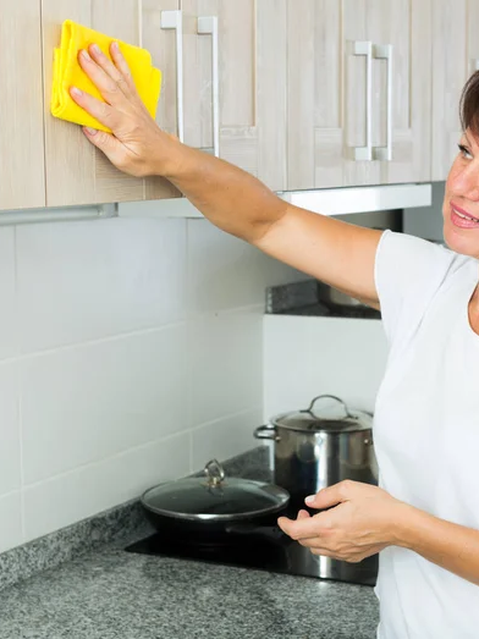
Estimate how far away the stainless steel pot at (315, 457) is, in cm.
214.6
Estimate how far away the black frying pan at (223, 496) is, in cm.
195.6
